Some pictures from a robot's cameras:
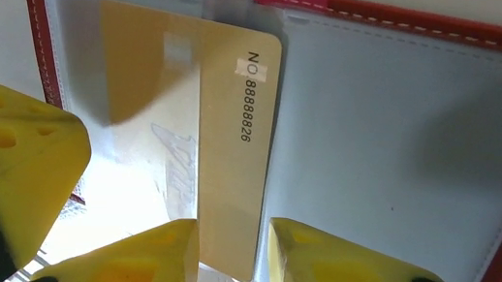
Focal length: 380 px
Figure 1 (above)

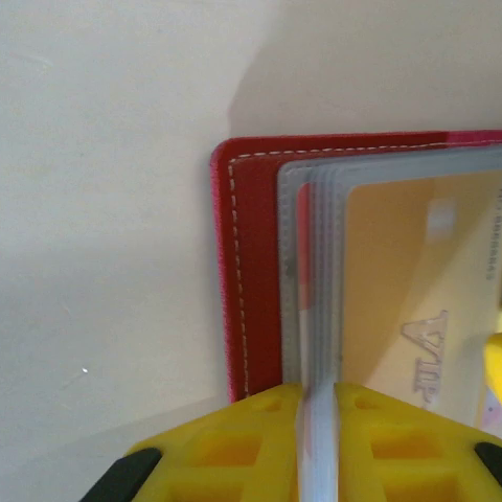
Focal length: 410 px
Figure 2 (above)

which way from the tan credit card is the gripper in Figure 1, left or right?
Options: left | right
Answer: right
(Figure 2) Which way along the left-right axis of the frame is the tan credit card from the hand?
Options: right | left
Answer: right
